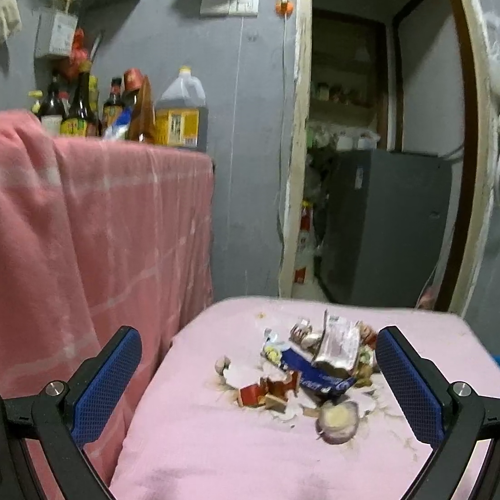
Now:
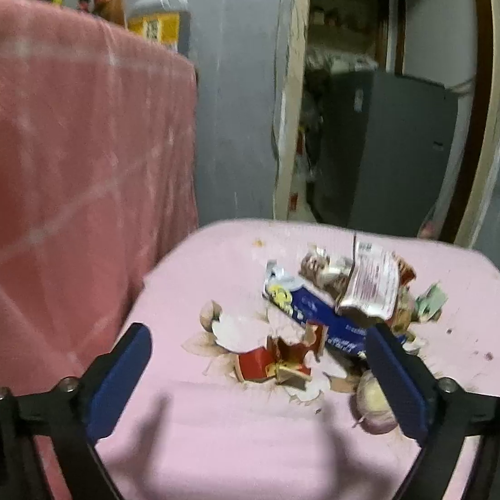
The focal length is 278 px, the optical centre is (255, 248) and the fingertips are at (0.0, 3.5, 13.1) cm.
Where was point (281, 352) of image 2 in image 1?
[268, 388]
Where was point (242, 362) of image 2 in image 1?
[242, 394]
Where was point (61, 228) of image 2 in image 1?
[125, 299]
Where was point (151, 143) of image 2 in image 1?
[179, 234]
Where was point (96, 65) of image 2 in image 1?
[146, 185]
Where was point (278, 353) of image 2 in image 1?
[266, 389]
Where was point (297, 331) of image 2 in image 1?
[282, 377]
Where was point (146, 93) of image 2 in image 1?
[176, 196]
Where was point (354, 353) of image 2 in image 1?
[319, 390]
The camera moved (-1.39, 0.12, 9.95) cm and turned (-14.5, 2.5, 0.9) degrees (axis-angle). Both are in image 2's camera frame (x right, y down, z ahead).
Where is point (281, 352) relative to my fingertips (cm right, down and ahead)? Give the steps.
In image 1: (268, 388)
Lens distortion: too large to triangulate
Depth by eye ≈ 17.2 cm
Right of the camera ≈ 1.6 cm
Down from the camera ≈ 6.8 cm
From the fingertips = (right, down, depth) − fingertips = (1.6, 6.8, 17.2) − (0.0, 3.5, 13.1) = (1.6, 3.3, 4.1) cm
Between the fingers? no
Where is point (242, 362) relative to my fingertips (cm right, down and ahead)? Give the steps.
In image 1: (242, 394)
Lens distortion: too large to triangulate
Depth by eye ≈ 16.8 cm
Right of the camera ≈ -0.9 cm
Down from the camera ≈ 7.3 cm
From the fingertips = (right, down, depth) − fingertips = (-0.9, 7.3, 16.8) − (0.0, 3.5, 13.1) = (-0.9, 3.8, 3.7) cm
Between the fingers? no
